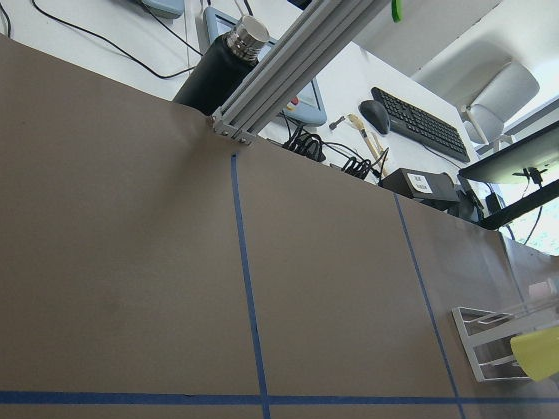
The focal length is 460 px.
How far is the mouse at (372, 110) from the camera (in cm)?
126.8
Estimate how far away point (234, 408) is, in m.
0.49
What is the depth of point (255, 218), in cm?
64.6
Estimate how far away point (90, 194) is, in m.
0.51
